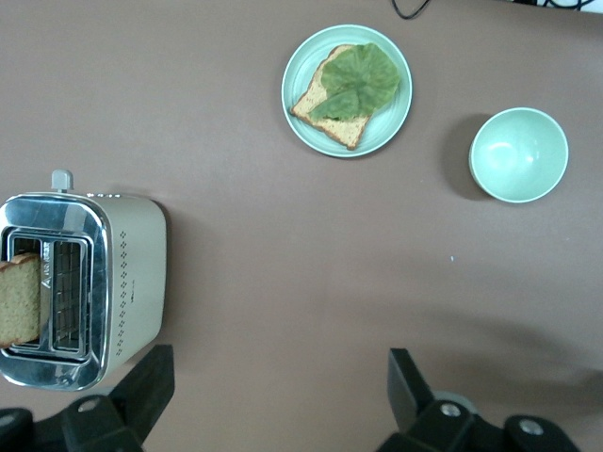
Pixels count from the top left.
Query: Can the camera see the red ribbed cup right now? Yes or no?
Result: No.
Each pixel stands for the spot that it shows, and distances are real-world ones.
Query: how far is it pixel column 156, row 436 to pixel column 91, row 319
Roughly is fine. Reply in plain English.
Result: Roughly 315 millimetres in a straight line.
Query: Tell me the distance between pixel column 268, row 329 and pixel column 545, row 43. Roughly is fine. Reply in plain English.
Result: Approximately 626 millimetres.
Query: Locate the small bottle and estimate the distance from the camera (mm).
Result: This image doesn't seem to have a small bottle in it.
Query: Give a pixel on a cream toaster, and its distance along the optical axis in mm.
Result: column 132, row 282, 507 millimetres
